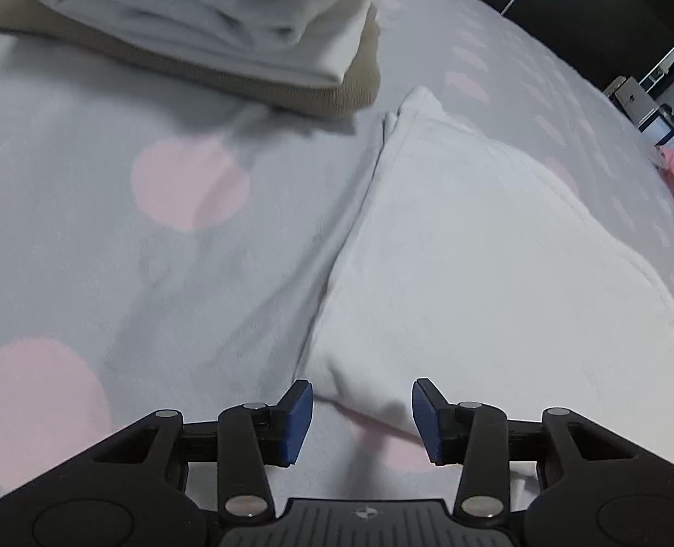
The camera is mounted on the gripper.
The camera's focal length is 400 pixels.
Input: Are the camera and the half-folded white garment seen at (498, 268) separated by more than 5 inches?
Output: Yes
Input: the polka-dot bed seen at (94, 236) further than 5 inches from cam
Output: Yes
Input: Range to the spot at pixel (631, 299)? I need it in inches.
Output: About 15.2 inches
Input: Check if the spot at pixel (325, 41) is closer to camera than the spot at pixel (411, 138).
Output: Yes
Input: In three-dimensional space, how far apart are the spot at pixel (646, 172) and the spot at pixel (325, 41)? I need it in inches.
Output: About 41.1 inches
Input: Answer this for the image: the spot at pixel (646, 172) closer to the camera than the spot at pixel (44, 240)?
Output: No
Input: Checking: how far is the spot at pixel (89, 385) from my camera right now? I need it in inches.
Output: About 6.0 inches
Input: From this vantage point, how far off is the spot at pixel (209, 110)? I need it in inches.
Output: About 10.1 inches
